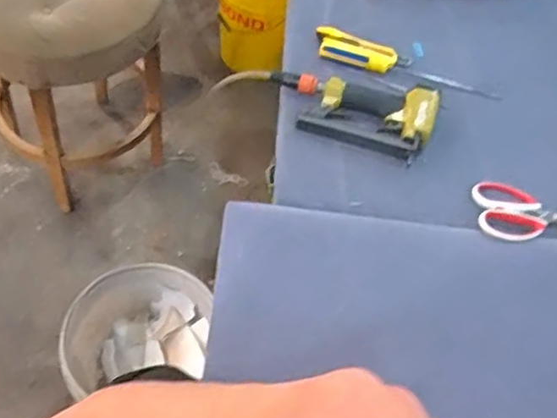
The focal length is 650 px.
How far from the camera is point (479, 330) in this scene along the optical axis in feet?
2.864

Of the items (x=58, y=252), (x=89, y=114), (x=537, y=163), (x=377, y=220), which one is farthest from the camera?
(x=89, y=114)

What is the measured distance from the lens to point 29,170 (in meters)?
1.756

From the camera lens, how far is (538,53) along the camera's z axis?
1.123 m

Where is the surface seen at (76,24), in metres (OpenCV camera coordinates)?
(-0.429, -0.393, 1.352)

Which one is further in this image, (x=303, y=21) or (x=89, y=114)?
(x=89, y=114)

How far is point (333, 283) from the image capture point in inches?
35.56

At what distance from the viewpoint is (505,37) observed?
3.717 ft

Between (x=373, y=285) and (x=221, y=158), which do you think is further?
(x=221, y=158)

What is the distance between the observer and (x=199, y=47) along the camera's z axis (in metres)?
2.204

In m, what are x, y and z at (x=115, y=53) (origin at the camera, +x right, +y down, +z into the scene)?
(-0.348, -0.332, 1.363)

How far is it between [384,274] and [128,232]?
103.1 cm

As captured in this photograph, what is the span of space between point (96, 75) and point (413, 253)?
0.837 metres

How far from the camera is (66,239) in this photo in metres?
1.733

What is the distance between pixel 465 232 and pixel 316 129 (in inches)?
10.16

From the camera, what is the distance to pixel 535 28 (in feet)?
3.815

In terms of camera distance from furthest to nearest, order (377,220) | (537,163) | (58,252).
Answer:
1. (58,252)
2. (537,163)
3. (377,220)

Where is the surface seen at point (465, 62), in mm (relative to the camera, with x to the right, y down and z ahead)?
(309, -244, 1098)

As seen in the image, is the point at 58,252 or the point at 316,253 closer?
the point at 316,253

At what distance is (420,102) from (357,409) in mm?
858

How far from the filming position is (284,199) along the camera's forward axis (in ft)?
3.035

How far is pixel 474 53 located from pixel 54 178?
3.456ft

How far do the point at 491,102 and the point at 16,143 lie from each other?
1.275 metres
